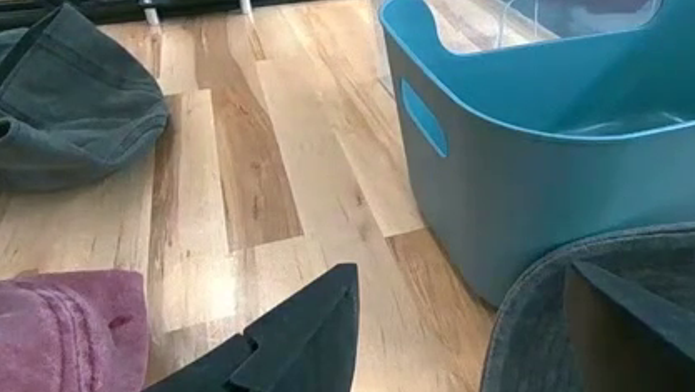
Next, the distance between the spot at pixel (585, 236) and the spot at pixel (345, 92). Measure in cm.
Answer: Around 31 centimetres, point to point.
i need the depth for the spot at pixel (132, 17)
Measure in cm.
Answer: 68 centimetres from the camera.
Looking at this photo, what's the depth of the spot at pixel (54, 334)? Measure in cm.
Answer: I'd estimate 19 centimetres.
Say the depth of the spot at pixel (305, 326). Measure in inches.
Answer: About 3 inches.
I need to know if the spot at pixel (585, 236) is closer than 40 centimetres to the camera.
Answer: yes
